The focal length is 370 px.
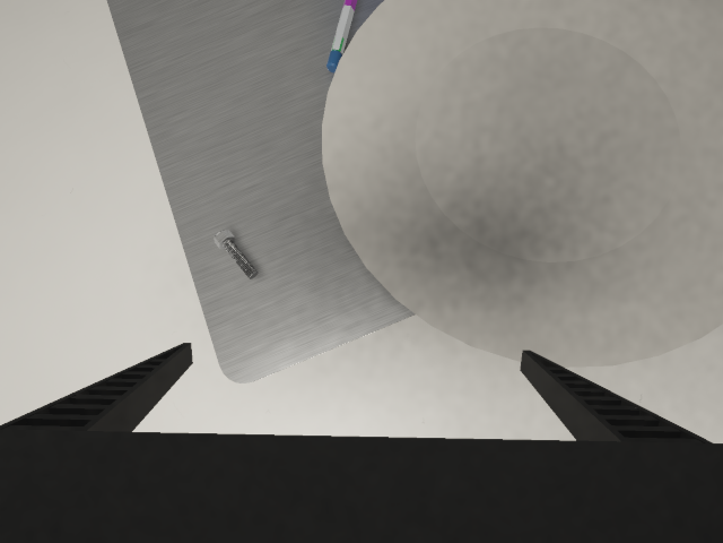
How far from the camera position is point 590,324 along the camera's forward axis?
177 millimetres

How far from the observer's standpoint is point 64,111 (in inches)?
9.48

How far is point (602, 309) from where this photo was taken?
17.9 cm

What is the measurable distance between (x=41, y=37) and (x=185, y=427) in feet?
0.924

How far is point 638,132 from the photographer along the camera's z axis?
201 mm

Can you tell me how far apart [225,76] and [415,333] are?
0.651 ft

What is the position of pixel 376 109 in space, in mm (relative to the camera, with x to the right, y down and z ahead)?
(9, -92, 209)

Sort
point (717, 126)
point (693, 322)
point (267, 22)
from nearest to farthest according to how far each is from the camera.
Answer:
point (693, 322) < point (717, 126) < point (267, 22)

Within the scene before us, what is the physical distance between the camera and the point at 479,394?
0.188 m

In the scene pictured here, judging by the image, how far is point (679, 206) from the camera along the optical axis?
190 mm

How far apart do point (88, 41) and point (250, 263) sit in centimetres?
20.2

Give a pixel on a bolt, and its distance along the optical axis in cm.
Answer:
[234,252], 20.3 cm

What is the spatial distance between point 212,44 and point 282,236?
14.1cm

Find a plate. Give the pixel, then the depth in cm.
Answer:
[537, 171], 20.2 cm

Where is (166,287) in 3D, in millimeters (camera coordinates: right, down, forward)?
(-113, 9, 212)

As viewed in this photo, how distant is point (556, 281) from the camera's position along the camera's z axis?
0.186 meters

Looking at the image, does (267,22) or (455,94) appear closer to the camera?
(455,94)

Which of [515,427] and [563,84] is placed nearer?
[515,427]

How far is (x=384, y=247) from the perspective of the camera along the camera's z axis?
0.191 metres
